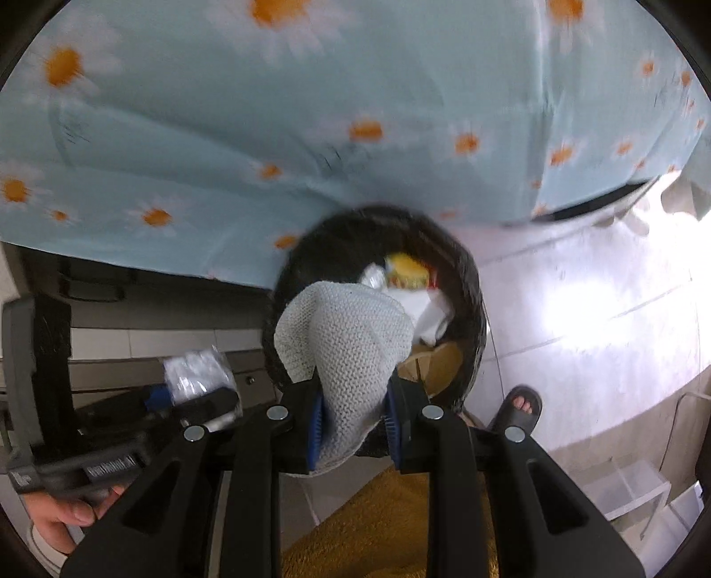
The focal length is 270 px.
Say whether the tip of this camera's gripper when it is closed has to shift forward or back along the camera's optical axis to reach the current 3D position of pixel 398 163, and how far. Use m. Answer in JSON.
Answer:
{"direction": "forward", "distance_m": 0.054}

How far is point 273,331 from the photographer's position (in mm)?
309

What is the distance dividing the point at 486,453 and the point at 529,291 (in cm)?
71.7

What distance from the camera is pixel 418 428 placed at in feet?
0.241

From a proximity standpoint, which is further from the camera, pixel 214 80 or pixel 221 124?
pixel 221 124

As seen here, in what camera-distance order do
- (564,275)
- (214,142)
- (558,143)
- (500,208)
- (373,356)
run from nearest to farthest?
1. (373,356)
2. (214,142)
3. (558,143)
4. (500,208)
5. (564,275)

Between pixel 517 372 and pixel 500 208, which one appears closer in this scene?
pixel 500 208

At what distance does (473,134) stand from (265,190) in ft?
0.527

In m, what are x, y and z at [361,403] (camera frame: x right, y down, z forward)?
(0.003, 0.037, 0.089)

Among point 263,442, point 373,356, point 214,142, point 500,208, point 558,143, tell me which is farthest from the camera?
point 500,208

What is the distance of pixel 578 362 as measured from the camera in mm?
538

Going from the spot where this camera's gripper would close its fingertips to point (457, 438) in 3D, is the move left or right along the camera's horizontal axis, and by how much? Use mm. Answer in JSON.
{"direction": "right", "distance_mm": 28}

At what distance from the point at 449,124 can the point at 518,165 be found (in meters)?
0.096

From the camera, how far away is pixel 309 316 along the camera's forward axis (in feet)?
0.384

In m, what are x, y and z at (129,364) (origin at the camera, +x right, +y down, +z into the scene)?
(-0.584, 0.182, 0.524)

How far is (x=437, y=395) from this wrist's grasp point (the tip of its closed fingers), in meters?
0.166

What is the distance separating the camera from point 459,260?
8.64 inches

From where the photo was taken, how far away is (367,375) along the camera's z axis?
0.090m

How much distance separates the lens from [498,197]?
9.64 inches

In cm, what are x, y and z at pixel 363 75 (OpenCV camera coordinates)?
(0.5, -10.5, 10.0)

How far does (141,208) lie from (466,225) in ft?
1.135

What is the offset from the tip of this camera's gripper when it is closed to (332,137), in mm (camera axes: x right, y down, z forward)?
(-13, -133, 17)

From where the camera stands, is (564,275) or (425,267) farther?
(564,275)

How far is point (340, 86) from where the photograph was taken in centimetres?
10.5

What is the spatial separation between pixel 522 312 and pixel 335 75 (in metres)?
0.727

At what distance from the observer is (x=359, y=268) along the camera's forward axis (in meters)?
0.345

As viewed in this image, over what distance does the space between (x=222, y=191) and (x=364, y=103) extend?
4.83 inches
